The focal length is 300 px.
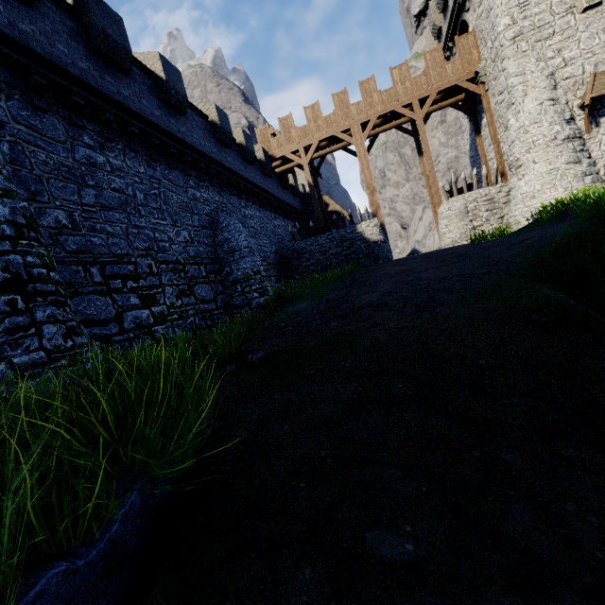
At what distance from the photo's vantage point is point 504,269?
303 inches

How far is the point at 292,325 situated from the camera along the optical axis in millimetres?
8695

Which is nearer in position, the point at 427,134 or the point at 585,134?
the point at 585,134

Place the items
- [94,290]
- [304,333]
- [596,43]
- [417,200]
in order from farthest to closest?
[417,200]
[596,43]
[94,290]
[304,333]

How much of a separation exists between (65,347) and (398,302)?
281 inches

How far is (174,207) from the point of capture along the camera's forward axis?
12.3 meters

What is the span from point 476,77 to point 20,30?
2207 centimetres

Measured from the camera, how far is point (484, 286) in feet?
22.3

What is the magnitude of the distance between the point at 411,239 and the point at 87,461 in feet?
193

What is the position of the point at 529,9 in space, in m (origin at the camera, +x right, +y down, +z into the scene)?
(11.26, -14.49, 14.98)

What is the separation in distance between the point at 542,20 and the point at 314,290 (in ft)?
57.1

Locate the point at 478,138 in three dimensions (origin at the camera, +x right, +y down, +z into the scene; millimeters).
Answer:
(12321, -11462, 21141)

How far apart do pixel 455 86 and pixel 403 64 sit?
146 inches

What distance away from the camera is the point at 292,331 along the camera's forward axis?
8.07 m

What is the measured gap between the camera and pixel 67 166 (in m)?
8.32

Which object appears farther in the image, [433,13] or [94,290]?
[433,13]

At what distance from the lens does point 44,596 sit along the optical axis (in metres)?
1.45

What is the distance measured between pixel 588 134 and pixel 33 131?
22478mm

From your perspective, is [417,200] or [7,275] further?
[417,200]

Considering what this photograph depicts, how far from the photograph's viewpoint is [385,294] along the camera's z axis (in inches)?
358

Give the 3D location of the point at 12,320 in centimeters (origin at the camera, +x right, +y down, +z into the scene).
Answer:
(-490, 31, 512)

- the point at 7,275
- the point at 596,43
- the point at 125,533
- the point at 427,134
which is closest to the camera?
the point at 125,533

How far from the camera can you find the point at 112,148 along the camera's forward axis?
995 centimetres
